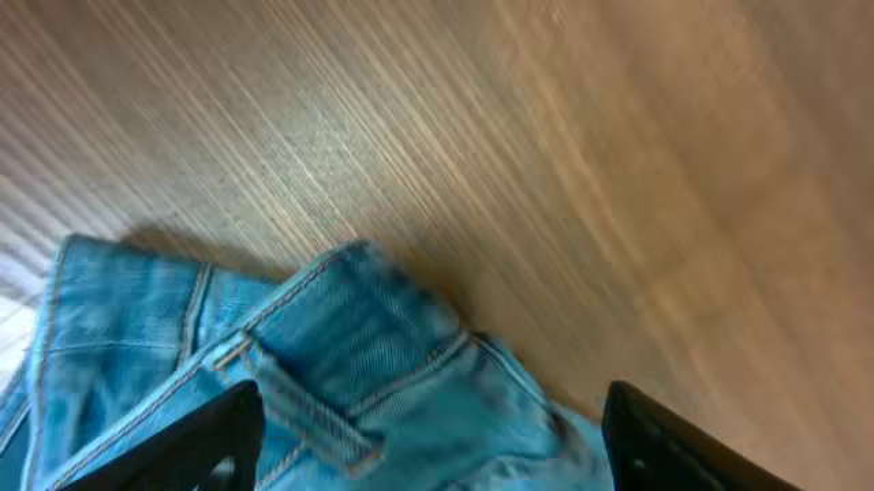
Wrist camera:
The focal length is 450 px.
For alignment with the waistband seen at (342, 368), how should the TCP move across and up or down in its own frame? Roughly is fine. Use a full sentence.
To center the waistband seen at (342, 368) on the tool axis, the gripper moves 3 centimetres left and 4 centimetres down.
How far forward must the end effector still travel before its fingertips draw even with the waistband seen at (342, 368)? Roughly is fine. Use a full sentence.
The waistband seen at (342, 368) lies ahead of the gripper tips, along the gripper axis, by 5 centimetres.
